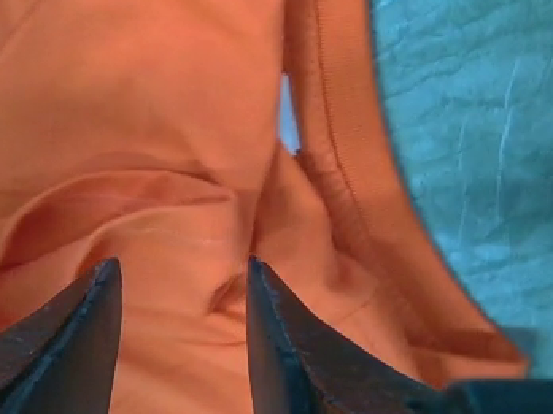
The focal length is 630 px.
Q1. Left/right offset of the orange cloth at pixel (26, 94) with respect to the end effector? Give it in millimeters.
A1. left by 60

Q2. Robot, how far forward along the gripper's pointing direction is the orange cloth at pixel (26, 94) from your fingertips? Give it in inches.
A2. 3.6

